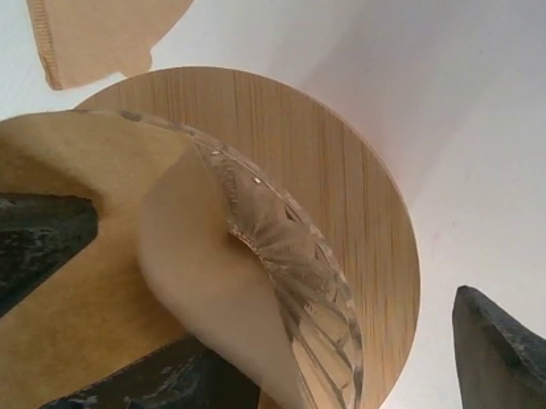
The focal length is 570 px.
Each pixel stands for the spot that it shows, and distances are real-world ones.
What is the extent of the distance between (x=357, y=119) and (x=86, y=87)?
0.464ft

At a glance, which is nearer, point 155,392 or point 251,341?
point 155,392

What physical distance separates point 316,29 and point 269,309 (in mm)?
195

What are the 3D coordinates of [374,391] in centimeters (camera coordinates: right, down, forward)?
(2.7, 5.0, 14.8)

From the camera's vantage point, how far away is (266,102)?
15.0 cm

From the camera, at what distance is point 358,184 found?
0.146 meters

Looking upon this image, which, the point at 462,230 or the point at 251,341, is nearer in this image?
the point at 251,341

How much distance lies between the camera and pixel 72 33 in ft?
1.027

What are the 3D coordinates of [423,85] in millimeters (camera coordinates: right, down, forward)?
(75, -59, 277)

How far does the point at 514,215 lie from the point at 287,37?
14.5 cm

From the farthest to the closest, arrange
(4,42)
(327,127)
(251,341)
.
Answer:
(4,42), (327,127), (251,341)

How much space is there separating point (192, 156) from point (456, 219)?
19.2 cm

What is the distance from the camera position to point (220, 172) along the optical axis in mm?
128

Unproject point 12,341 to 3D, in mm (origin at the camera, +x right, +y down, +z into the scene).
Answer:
(-60, 32, 143)

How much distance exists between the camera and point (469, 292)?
131 millimetres

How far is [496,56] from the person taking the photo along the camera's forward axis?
268 millimetres

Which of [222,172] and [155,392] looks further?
[222,172]

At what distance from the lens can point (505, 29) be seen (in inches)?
10.44

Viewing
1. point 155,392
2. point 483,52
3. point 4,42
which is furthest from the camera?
point 4,42

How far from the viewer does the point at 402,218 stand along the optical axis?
0.147 metres

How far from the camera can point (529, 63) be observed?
265mm

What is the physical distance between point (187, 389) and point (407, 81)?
0.747ft
